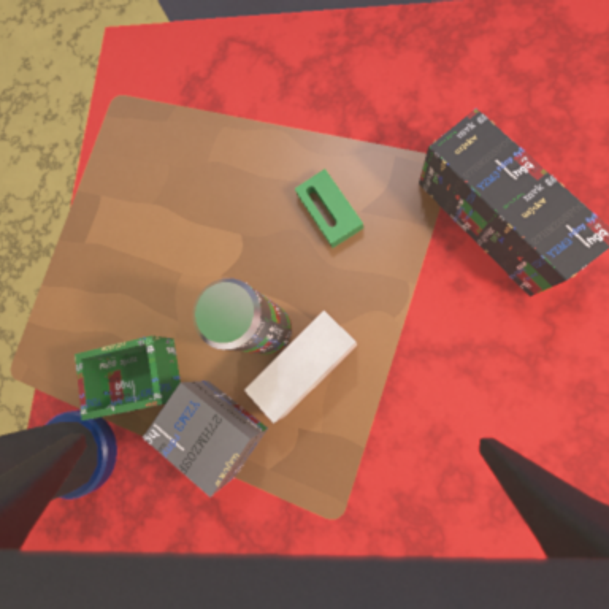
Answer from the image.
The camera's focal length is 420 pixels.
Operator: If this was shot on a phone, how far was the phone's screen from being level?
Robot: 12 deg
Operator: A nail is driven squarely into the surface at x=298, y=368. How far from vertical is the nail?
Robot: 0 deg
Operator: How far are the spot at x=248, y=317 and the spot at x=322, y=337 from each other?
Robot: 0.09 m
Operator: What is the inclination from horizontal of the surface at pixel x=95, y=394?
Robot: 90 deg
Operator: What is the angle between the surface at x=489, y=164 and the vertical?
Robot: 90 deg
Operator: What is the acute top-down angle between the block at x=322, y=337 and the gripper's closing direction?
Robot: 44 deg
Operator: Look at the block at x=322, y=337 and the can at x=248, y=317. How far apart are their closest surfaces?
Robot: 0.01 m
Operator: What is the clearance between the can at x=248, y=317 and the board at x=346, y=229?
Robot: 0.08 m
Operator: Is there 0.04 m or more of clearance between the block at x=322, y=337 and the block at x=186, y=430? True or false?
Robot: False
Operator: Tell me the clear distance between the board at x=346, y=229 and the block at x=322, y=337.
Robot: 0.07 m
